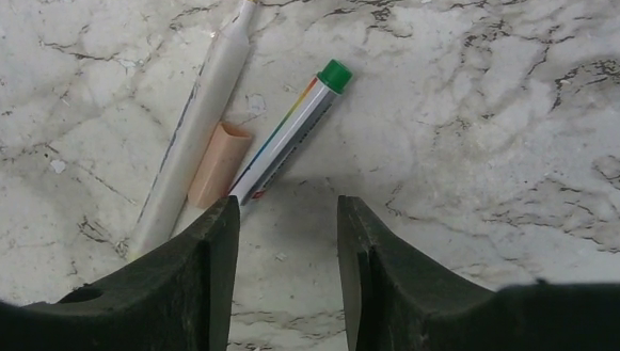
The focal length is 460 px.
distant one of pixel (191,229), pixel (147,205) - pixel (147,205)
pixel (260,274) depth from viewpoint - 18.2 centimetres
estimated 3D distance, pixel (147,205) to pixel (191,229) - 7.2 centimetres
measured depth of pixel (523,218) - 16.4 centimetres
